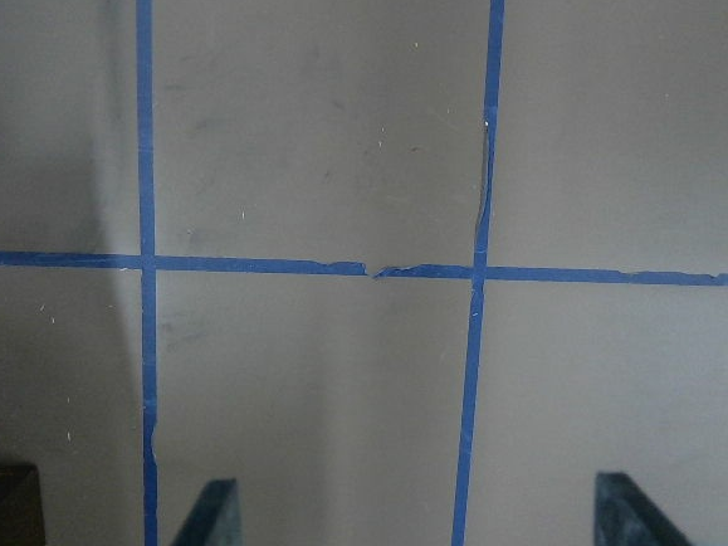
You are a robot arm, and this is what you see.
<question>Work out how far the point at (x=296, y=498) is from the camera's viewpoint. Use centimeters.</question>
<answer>Depth: 45.1 centimeters.</answer>
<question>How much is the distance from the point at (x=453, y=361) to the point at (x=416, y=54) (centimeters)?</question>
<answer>It's about 22.3 centimeters.</answer>
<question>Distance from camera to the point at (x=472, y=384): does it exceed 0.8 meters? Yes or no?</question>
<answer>no</answer>
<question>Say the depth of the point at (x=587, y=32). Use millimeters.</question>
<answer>The camera is 409 millimeters from the point at (x=587, y=32).</answer>
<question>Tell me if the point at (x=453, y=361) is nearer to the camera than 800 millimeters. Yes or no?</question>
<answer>yes</answer>
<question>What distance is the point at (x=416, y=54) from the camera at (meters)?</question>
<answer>It's roughly 0.403 meters from the lens.</answer>
